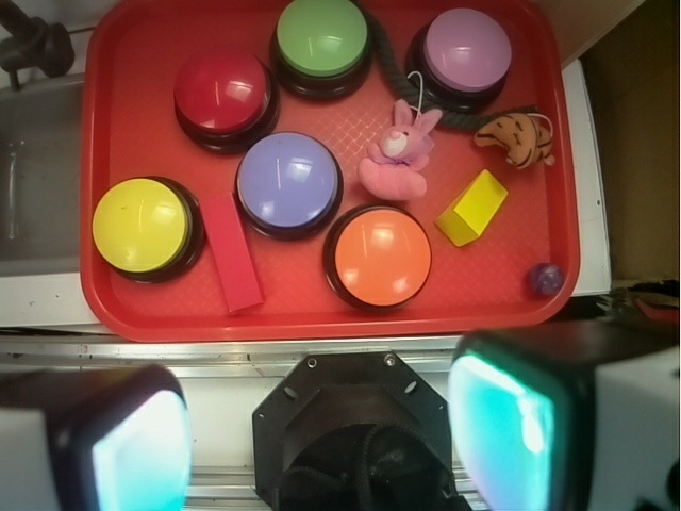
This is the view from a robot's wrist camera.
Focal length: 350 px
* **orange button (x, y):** (379, 253)
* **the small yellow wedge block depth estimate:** 10.9 inches
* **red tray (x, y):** (319, 317)
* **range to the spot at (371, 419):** 8.1 inches
